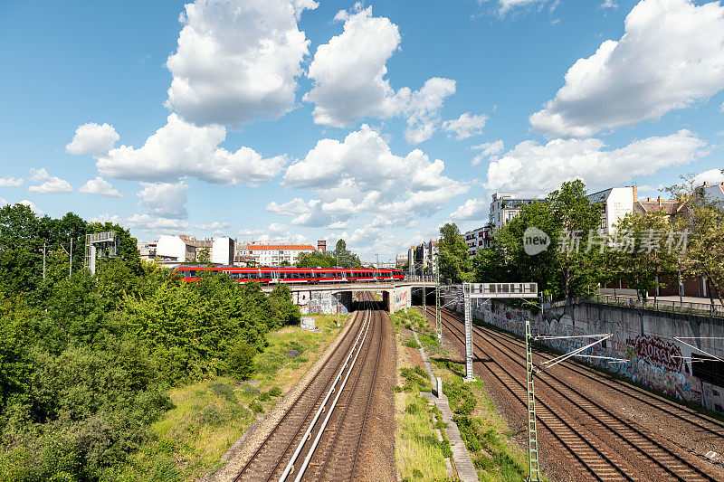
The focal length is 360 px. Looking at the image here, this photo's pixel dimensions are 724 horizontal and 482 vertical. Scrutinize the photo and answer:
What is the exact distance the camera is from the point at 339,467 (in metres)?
18.0

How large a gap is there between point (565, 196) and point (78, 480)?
53196 mm

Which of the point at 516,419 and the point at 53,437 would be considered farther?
the point at 516,419

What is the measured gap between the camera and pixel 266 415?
2520 centimetres

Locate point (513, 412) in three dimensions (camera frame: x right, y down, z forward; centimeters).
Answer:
(1115, 1265, 2662)

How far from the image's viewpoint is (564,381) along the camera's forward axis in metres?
33.2

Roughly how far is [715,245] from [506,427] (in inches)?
831

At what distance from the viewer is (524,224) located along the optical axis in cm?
5953

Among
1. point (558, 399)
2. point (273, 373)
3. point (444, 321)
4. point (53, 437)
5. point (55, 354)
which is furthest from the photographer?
point (444, 321)

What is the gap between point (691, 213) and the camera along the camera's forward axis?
97.0 ft

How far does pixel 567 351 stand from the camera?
144 ft

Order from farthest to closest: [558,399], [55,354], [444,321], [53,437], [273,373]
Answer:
[444,321] > [273,373] > [558,399] > [55,354] > [53,437]

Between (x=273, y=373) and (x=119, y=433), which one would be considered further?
(x=273, y=373)

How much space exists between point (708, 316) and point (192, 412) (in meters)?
36.8

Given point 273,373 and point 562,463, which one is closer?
point 562,463

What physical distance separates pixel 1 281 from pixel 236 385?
45.2 metres

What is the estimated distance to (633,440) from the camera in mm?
21312

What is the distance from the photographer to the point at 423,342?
2092 inches

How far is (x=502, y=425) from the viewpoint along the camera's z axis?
24.9 m

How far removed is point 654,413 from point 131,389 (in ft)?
119

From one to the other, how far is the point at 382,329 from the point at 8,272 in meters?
57.2

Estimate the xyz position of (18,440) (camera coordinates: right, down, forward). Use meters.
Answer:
(-16.31, 9.50, 17.19)

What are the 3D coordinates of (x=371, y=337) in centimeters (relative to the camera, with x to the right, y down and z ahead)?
(140, 1422, 5316)
